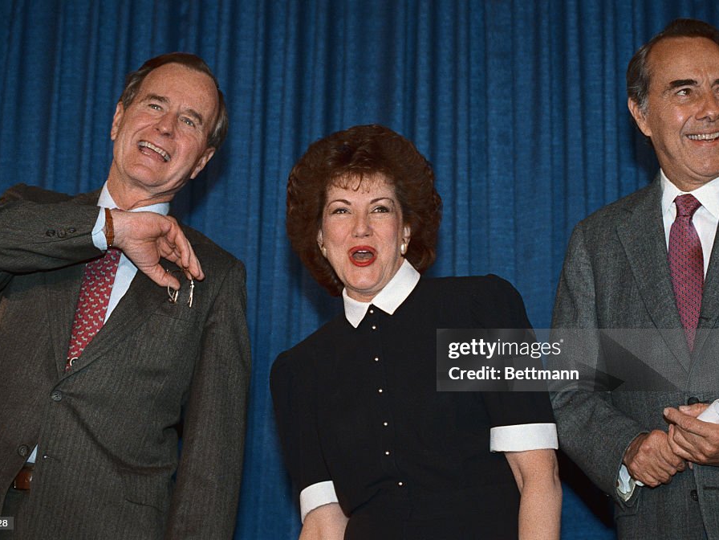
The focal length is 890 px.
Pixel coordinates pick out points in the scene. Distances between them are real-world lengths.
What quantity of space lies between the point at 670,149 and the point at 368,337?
1.03 meters

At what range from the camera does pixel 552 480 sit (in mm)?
2095

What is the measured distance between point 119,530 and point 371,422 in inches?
26.4

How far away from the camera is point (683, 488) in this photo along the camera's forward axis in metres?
2.21

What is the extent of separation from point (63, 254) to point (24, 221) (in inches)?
5.5

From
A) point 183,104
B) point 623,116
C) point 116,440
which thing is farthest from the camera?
point 623,116

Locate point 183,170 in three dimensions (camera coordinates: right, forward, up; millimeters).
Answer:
(-520, 2617, 293)

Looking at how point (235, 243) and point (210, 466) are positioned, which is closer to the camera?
point (210, 466)

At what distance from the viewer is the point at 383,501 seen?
218 cm

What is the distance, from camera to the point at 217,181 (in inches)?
144

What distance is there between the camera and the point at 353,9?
3764mm

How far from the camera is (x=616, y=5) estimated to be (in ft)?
12.0

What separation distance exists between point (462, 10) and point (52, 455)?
247cm

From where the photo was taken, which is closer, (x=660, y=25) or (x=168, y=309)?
(x=168, y=309)

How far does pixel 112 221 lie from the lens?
2.27 meters

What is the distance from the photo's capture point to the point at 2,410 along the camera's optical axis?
2188 mm

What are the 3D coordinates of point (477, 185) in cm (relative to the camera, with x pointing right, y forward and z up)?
(48, 358, 34)

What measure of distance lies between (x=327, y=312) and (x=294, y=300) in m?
0.14

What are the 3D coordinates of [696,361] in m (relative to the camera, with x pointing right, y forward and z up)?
(0.86, 2.26, -0.23)

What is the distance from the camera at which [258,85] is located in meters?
3.70

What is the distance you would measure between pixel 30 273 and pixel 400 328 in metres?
0.99

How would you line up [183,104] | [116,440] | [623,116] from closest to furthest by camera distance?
[116,440]
[183,104]
[623,116]

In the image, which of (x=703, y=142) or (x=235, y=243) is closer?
(x=703, y=142)
